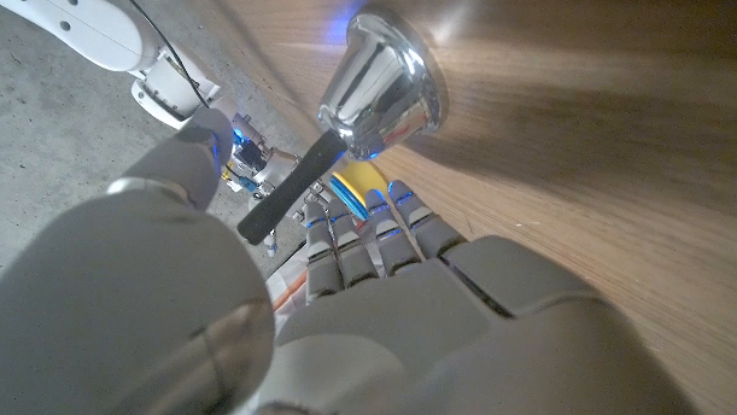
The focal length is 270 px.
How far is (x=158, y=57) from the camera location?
31.9 centimetres

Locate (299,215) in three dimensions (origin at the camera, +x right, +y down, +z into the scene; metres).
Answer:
(-0.124, 0.013, 0.477)

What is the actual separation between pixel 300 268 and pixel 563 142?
979 mm

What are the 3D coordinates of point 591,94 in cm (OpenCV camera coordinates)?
(7.0, -3.2, 8.9)

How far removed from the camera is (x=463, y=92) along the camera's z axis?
0.13 m

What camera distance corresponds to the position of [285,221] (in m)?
1.01

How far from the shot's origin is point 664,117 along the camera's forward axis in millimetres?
79

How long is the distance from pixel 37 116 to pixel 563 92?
0.96 metres

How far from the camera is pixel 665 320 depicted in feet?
0.45

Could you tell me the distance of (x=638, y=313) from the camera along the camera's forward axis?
151mm

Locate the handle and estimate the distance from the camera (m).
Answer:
[284,197], 0.152 m

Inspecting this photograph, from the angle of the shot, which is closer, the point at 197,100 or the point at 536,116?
the point at 536,116

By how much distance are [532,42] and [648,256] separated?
0.10 m

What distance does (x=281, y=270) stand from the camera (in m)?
1.03

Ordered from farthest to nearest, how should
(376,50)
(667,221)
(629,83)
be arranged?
(376,50)
(667,221)
(629,83)

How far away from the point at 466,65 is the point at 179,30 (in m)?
0.87

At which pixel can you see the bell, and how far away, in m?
(381, 77), 0.138 m

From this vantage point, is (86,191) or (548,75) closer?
(548,75)

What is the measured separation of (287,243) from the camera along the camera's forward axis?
1.05 meters
